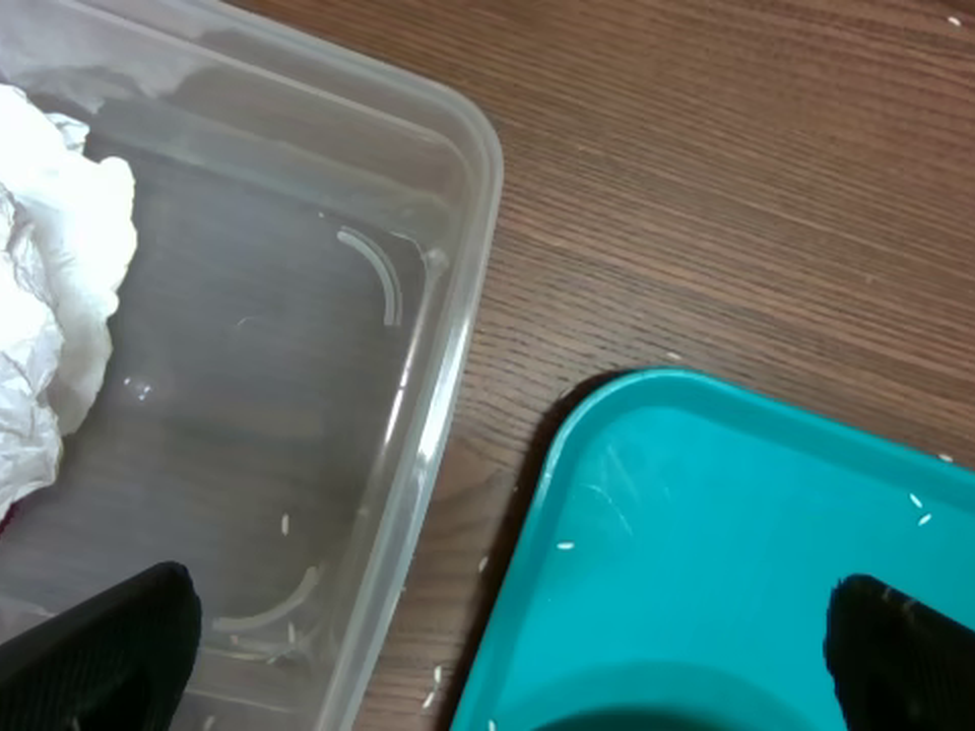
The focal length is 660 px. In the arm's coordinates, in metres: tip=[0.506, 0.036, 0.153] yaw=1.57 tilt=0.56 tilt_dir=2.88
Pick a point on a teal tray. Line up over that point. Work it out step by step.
Teal tray: pixel (720, 500)
Where the gripper would land: (446, 491)
Offset right in the picture ≈ 0.108 m
Offset up in the picture ≈ -0.004 m
Picture right, in the arm's axes = (cos(yaw), sin(yaw)) = (cos(1.57), sin(1.57)) = (0.001, 1.000)
Picture up, in the arm's axes = (-sin(yaw), cos(yaw)) = (-1.000, 0.001)
Move = offset right × picture right + offset up × picture up = 0.108 × (0.001, 1.000) + (-0.004) × (-1.000, 0.001) = (0.004, 0.108) m
Target = tip + move = (0.506, 0.036) + (0.004, 0.108) = (0.510, 0.144) m
Distance to move = √(0.004² + 0.108²) = 0.108 m
Lined up to begin with (within 0.02 m)? 0.108 ≥ 0.02, so no
